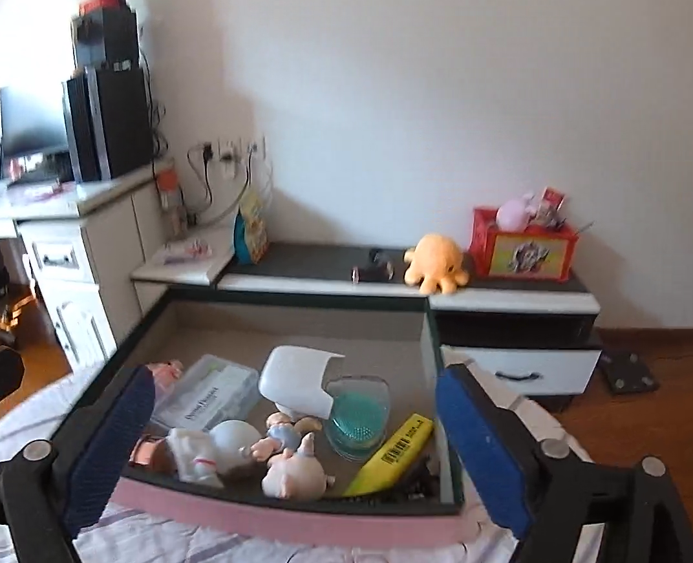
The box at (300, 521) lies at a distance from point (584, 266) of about 1.525 meters.
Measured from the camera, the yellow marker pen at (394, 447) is 0.276 meters away.
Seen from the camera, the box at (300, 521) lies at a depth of 0.204 meters.
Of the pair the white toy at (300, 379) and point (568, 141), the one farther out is point (568, 141).
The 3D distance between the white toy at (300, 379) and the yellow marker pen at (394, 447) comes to 0.087 meters.
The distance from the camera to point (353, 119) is 1.225 meters.
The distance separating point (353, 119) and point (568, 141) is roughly 0.762 meters.
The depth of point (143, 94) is 1.135 meters.
